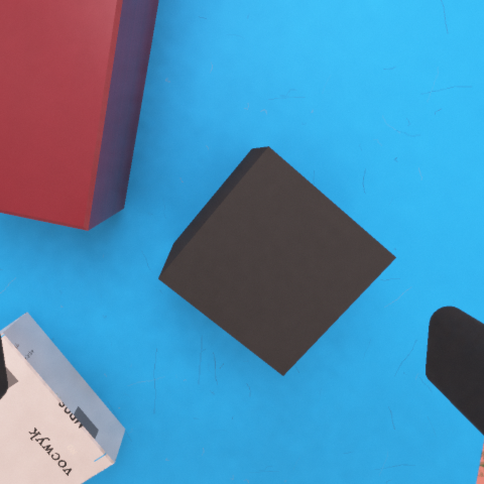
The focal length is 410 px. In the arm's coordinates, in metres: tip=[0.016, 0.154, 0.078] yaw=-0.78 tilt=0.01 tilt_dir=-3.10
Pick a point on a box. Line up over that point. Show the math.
Box: pixel (38, 420)
Spot straight below the gripper: (214, 297)
Gap right in the image ≈ -0.080 m
Gap up in the image ≈ -0.067 m
Image right, in the arm's axes = (cos(yaw), sin(yaw)) = (cos(-0.78), sin(-0.78)) = (0.711, -0.703)
Image up, in the arm's axes = (-sin(yaw), cos(yaw)) = (0.703, 0.711)
Move = gap right * image right + gap up * image up = -0.080 * (0.711, -0.703) + (-0.067) * (0.703, 0.711) = (-0.104, 0.009) m
Goal = tip + move = (0.016, 0.154) + (-0.104, 0.009) = (-0.088, 0.163) m
Length of the move = sqrt((-0.104)^2 + 0.009^2) = 0.104 m
Lined up before moving (within 0.02 m)? 0.104 >= 0.02, so no
